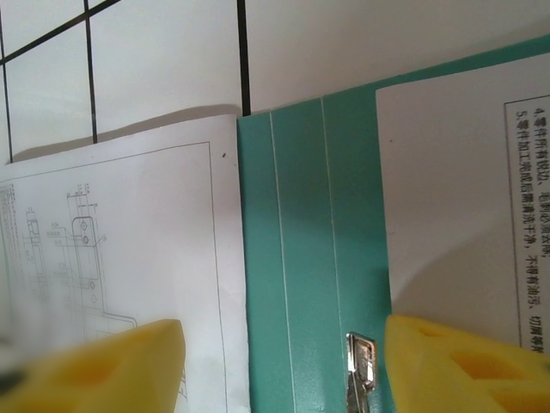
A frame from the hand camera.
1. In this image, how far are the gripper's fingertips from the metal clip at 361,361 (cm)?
Approximately 2.6 cm
